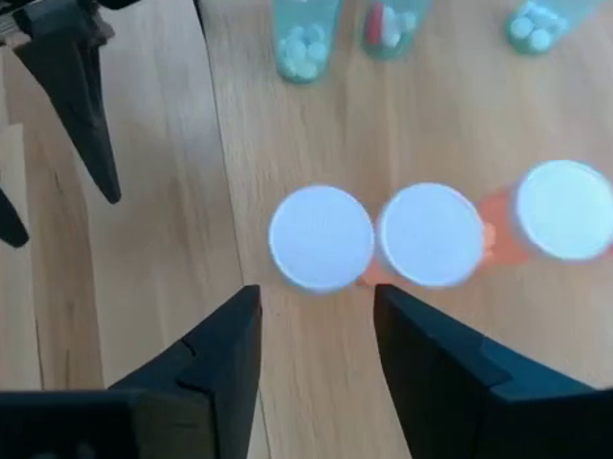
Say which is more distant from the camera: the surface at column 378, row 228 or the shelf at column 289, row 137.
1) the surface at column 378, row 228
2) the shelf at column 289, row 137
2) the shelf at column 289, row 137
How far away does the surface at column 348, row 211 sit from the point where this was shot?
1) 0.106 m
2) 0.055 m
1) 0.106 m
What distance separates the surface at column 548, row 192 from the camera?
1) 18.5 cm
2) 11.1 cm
2) 11.1 cm
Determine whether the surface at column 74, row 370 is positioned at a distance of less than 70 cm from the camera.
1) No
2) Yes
2) Yes
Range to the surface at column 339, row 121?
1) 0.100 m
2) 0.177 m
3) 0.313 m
2) 0.177 m
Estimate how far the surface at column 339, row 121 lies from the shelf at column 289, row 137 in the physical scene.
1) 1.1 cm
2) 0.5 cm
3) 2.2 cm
3) 2.2 cm
